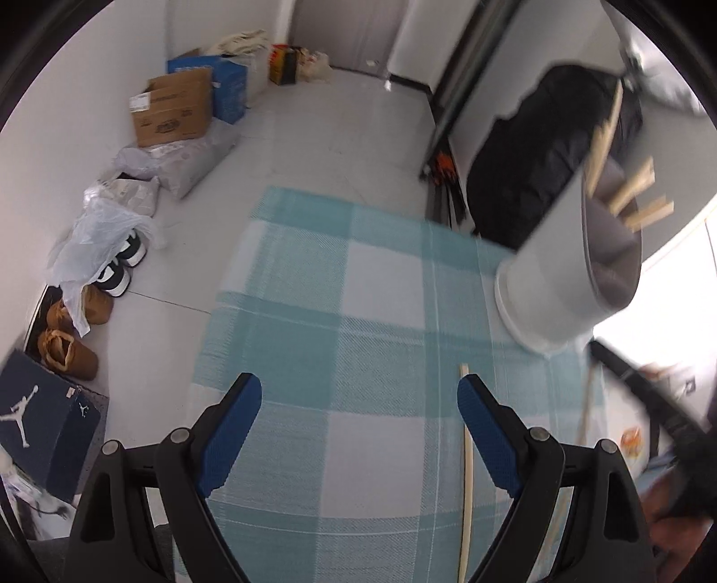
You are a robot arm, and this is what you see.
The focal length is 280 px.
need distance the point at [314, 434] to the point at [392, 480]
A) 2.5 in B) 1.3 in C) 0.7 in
A)
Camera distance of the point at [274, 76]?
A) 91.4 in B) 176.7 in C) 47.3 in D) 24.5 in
C)
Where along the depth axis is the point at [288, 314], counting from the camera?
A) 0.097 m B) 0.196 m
B)
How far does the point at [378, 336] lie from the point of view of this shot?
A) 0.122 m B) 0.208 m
B)
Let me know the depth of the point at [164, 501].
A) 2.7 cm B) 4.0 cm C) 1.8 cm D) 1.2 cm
B)
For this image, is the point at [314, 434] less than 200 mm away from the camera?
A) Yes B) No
A)
